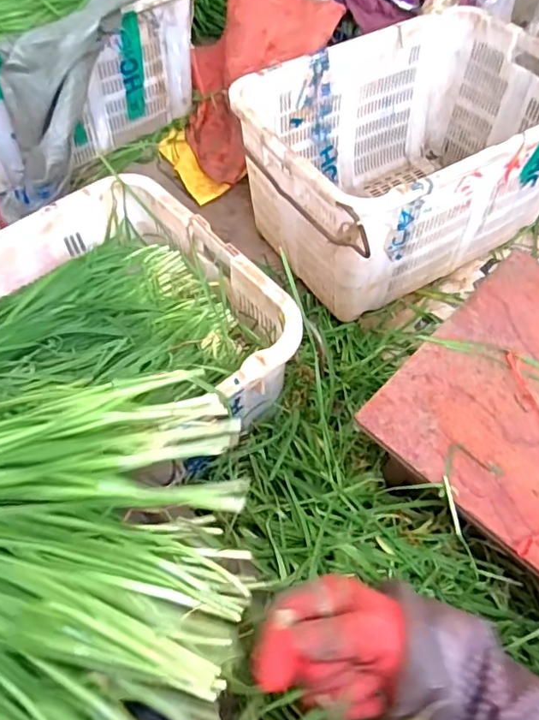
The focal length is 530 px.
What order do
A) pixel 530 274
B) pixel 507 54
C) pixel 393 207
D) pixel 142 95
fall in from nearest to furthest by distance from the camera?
pixel 530 274
pixel 393 207
pixel 507 54
pixel 142 95

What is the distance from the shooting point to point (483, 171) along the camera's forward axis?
100.8 cm

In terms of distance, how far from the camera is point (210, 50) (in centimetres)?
164.0

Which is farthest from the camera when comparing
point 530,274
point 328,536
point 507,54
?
point 507,54

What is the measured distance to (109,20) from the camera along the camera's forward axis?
1.184 metres

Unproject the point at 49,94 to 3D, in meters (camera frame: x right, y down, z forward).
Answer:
(-0.461, -0.554, 1.137)

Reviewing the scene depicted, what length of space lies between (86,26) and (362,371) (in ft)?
2.918

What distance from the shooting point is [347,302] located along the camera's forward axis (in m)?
1.136

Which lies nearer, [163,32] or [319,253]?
[319,253]

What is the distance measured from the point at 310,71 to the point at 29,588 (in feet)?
4.013

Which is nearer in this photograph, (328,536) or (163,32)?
(328,536)

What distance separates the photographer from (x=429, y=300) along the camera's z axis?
4.014 ft

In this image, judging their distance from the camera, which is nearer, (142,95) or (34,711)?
(34,711)

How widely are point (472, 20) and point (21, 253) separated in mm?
1192

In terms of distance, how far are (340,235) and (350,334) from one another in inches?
10.45

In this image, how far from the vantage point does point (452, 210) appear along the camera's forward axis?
106.0 centimetres

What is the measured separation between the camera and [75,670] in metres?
0.316

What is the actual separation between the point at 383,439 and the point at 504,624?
0.902 ft

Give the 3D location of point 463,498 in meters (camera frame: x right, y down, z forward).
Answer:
(0.218, 0.156, 0.592)

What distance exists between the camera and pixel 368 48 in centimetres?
124.8

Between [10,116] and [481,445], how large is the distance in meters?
1.175

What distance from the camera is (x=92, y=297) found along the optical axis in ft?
2.661

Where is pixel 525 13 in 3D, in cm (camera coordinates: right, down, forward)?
(73.5, -99.1, 155.3)
